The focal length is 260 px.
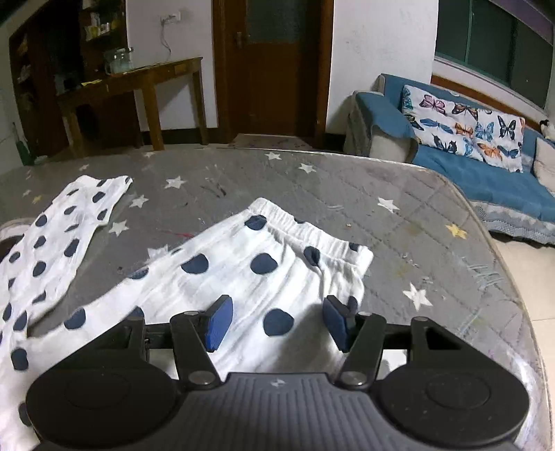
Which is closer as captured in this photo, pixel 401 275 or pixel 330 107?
pixel 401 275

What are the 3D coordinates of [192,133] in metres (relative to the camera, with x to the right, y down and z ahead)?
(-0.748, -0.934, 2.045)

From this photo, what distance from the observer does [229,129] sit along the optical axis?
6.673 feet

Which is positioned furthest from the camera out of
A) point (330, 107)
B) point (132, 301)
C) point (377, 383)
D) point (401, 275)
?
point (330, 107)

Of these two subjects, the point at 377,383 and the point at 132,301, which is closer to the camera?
the point at 377,383

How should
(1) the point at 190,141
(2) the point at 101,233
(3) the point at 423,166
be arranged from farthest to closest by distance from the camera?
(1) the point at 190,141
(3) the point at 423,166
(2) the point at 101,233

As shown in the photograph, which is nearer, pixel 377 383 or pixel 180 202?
pixel 377 383

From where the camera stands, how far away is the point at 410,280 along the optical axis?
0.18 m

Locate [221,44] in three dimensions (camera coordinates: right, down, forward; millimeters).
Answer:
(-431, -1486, 1511)

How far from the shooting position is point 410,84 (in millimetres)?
1387

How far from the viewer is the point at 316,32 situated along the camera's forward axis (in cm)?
152.2

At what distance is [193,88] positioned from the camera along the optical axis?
1779 mm

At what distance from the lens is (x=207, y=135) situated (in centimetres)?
202.6

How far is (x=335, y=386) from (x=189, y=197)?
250mm

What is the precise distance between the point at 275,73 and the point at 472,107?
1.59m

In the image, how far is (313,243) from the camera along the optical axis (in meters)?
0.21

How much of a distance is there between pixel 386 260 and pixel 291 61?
2119mm

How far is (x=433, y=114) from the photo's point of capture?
1.35m

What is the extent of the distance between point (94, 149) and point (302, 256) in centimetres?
301.9

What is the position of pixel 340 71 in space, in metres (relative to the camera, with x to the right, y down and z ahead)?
(0.457, -1.226, 1.547)

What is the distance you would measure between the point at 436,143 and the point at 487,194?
0.46 metres

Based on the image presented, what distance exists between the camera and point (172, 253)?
198 mm

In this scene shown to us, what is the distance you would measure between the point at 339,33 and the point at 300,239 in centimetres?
188.6
